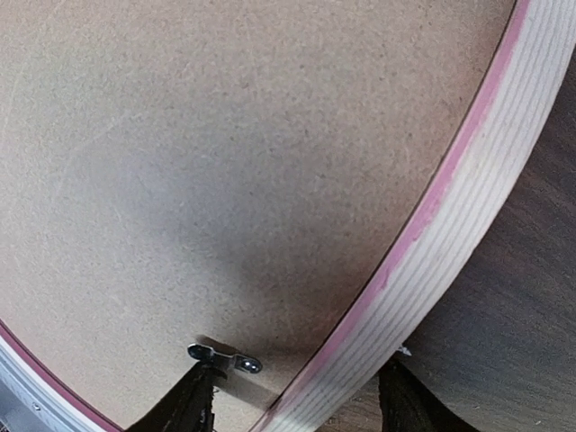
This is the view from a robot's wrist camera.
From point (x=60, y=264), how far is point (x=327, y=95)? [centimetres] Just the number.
11.9
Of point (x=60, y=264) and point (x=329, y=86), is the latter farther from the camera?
No
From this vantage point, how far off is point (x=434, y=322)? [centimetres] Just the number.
8.1
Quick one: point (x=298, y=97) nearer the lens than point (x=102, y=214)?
Yes
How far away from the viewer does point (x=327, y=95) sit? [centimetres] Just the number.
6.5
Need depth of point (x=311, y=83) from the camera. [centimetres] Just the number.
6.5
